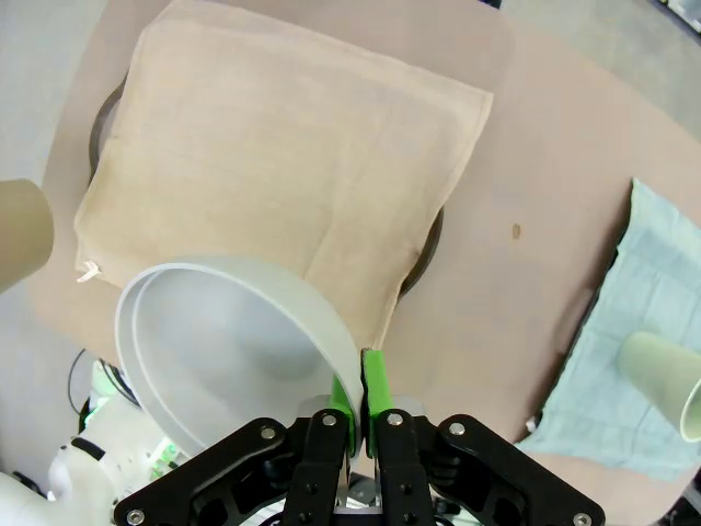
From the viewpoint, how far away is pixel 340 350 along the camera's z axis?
12.4cm

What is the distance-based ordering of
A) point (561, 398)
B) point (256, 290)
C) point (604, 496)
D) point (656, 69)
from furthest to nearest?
point (656, 69)
point (604, 496)
point (561, 398)
point (256, 290)

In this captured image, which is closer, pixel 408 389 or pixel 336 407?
pixel 336 407

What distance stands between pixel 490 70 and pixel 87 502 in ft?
2.382

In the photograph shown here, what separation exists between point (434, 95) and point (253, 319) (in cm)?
34.2

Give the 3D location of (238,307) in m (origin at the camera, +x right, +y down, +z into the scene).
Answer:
(-0.048, 0.015, 0.157)

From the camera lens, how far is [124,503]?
0.072 meters

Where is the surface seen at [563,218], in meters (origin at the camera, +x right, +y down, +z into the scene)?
(0.239, -0.061, 0.413)

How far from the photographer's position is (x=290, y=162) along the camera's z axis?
0.410 metres

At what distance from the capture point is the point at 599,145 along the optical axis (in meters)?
0.396

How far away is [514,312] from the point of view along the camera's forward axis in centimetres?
43.4

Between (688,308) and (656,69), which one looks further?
(656,69)

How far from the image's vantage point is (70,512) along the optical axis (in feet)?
1.106

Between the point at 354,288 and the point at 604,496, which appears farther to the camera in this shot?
the point at 604,496

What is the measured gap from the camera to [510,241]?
0.421m

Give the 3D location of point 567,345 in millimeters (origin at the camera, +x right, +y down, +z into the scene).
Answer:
(262, 92, 438)

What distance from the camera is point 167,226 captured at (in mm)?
428

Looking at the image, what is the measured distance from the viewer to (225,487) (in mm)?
87

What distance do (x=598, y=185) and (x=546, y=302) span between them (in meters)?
0.155

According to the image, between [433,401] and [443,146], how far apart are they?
295 mm

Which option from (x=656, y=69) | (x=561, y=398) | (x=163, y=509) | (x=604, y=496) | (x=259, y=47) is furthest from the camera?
(x=656, y=69)

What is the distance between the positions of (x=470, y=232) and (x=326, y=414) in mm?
350

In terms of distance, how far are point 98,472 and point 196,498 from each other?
0.526 meters
